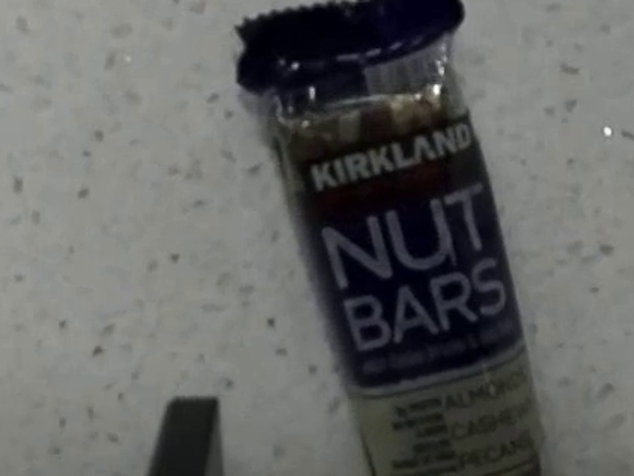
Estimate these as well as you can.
distance from camera to point (592, 79) = 21.8cm.
point (371, 252) depth = 20.1cm.
camera-to-point (494, 85) distance = 21.7cm.
point (315, 347) distance to camera = 22.3cm.
